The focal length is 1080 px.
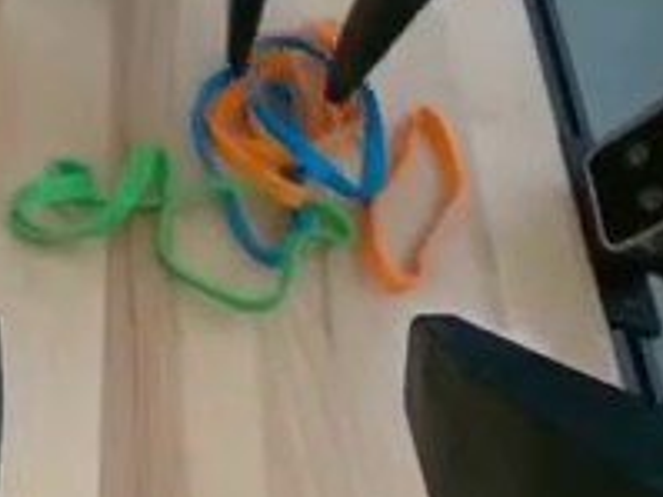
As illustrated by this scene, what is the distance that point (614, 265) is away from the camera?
1.328 feet

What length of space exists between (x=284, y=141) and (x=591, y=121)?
16.6cm

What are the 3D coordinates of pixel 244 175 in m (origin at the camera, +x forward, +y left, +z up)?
(0.329, 0.027, 0.022)

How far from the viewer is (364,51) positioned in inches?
12.55

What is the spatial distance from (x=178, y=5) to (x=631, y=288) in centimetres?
18.5

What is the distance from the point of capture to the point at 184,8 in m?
0.357

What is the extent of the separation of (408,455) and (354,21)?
124 millimetres

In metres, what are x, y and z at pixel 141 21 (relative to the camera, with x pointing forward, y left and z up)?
(0.343, 0.062, 0.073)

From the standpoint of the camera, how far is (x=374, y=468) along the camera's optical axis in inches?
12.14

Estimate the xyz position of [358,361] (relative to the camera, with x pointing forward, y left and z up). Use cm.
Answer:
(32.3, -0.6, -3.2)

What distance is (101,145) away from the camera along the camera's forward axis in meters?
0.309

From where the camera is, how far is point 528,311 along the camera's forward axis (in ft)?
1.230

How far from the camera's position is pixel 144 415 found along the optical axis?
275 millimetres

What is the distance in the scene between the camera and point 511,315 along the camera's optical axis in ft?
1.210

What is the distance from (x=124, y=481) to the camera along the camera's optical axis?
0.861 ft

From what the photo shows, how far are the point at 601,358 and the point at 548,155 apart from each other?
0.082m

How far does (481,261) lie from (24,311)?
164 millimetres
